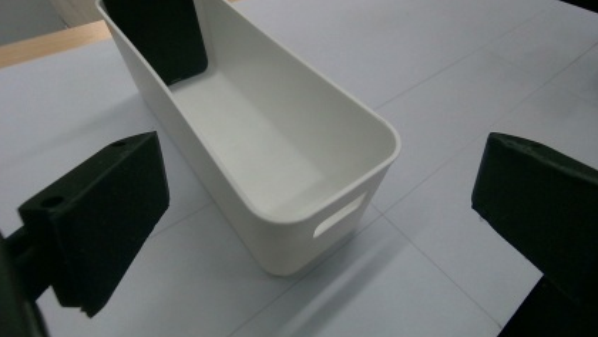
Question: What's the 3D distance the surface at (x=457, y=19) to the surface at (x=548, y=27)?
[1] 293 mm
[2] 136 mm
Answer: [2] 136 mm

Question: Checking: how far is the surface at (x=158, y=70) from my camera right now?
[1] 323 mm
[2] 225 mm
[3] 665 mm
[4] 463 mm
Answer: [1] 323 mm

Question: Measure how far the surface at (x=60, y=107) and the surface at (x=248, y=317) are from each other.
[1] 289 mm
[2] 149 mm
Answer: [1] 289 mm

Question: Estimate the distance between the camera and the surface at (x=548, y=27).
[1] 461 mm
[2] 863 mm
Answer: [1] 461 mm

